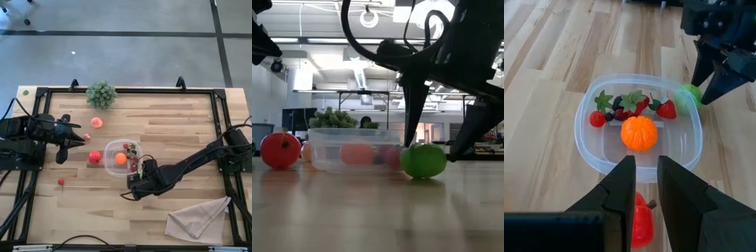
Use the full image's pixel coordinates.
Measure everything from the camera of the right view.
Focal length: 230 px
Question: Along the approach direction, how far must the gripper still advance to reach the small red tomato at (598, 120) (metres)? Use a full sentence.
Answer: Measured along the approach axis, the fingertips are short of the small red tomato at (598, 120) by 0.230 metres.

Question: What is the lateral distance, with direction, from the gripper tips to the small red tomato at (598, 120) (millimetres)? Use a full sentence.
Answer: Taken left-right from the claw, the small red tomato at (598, 120) is located 59 millimetres left.

